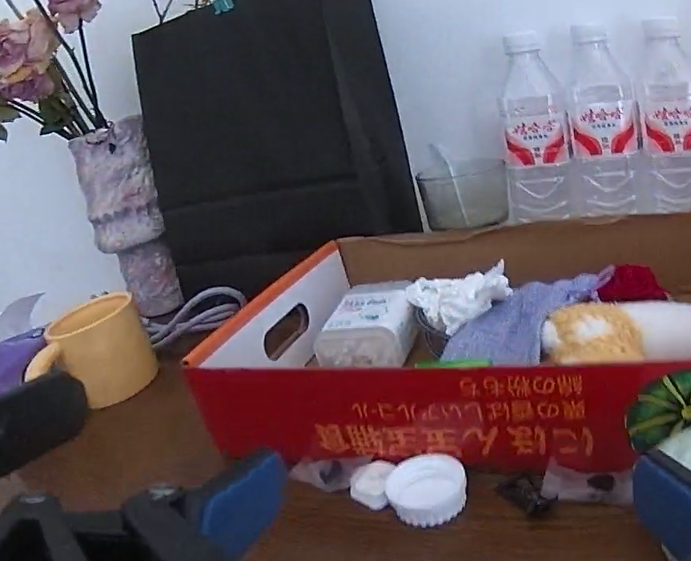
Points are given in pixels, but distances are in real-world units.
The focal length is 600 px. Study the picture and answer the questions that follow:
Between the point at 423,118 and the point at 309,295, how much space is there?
23.1 cm

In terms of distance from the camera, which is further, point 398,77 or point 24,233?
point 24,233

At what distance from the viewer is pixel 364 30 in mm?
548

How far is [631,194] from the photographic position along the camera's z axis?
483 millimetres

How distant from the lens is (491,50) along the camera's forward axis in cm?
53.9

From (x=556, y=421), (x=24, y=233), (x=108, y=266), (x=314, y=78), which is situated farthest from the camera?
(x=24, y=233)

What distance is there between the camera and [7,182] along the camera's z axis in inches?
37.37

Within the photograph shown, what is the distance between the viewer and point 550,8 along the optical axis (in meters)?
0.498

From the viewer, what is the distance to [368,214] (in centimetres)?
53.4

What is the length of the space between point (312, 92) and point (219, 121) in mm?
115

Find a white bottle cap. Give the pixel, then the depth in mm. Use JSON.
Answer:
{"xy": [423, 489], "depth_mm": 284}

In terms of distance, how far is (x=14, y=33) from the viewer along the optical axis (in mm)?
524

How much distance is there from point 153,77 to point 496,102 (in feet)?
1.186

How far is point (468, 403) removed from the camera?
11.12 inches

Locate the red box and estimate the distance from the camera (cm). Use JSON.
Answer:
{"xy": [474, 412], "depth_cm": 28.3}

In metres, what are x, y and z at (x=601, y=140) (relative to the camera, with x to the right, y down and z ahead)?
(0.217, -0.125, 0.473)

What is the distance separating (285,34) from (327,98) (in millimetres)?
75

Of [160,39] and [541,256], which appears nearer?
[541,256]

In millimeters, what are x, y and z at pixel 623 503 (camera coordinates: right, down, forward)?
(130, 107, 247)
